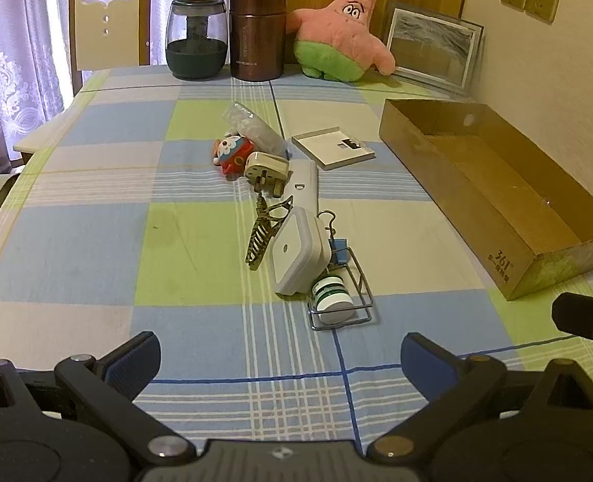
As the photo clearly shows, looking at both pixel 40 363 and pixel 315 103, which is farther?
pixel 315 103

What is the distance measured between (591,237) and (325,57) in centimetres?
55.7

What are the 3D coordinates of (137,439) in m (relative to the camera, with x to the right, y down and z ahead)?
(-0.029, 0.037, 0.060)

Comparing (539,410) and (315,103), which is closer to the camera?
(539,410)

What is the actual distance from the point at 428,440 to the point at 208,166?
0.457 meters

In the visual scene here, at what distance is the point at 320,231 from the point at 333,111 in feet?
1.205

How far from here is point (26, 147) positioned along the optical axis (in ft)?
3.500

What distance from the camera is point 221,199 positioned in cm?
43.1

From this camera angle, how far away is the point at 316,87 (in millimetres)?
701

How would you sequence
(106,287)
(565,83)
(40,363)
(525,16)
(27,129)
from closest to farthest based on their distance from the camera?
1. (40,363)
2. (106,287)
3. (565,83)
4. (525,16)
5. (27,129)

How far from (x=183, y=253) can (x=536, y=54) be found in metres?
0.686

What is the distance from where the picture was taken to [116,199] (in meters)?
0.411

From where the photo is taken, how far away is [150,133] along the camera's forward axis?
52.5 centimetres

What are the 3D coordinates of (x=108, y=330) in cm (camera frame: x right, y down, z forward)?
(-15.8, 7.5, 29.1)

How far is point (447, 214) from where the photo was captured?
439mm

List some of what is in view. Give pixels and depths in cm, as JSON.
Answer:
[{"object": "flat white box", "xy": [332, 148], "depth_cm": 53.3}, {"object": "cardboard box", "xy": [499, 193], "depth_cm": 49.3}, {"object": "green-and-white bottle", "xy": [332, 294], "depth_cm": 31.4}, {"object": "pink star plush", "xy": [341, 36], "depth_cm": 64.8}, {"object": "chair", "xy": [109, 26], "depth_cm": 110.9}, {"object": "white remote", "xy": [306, 186], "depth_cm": 44.0}]

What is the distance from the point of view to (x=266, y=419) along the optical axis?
0.837 ft

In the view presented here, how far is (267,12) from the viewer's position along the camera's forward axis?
2.044 feet
